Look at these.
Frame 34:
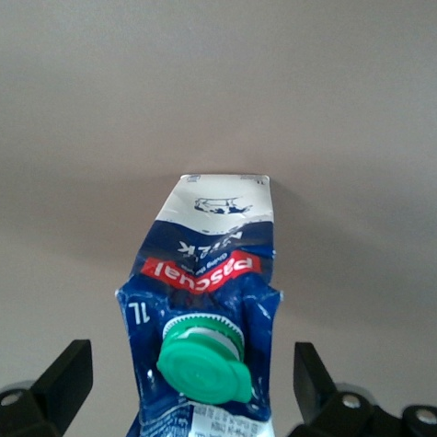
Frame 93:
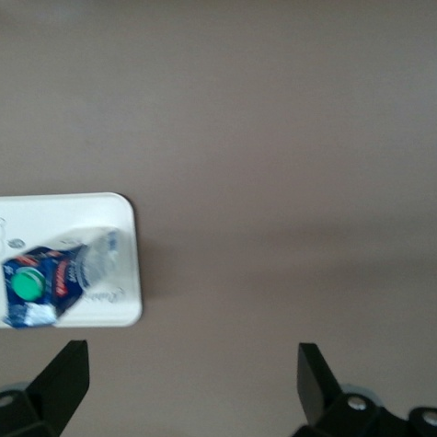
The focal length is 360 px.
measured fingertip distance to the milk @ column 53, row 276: 29 cm
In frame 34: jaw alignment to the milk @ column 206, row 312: Right: 1 cm, then up: 3 cm
